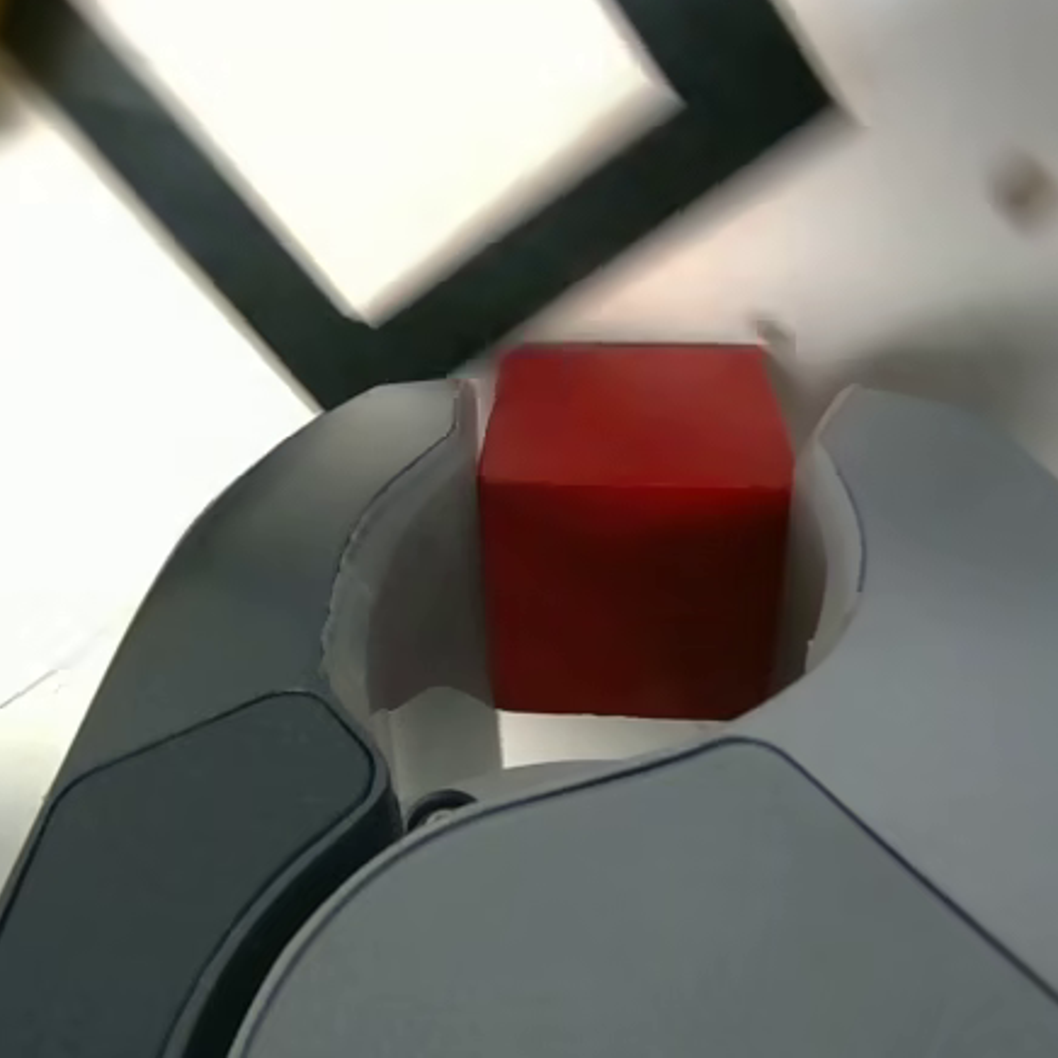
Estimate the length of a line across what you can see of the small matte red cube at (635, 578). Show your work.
True span: about 5.6 cm
Edge pixels: (635, 345), (635, 714)
Span in pixels = 714 - 345 = 369 px
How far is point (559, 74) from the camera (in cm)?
13.5
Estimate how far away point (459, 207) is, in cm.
14.8
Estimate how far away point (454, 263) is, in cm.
15.3
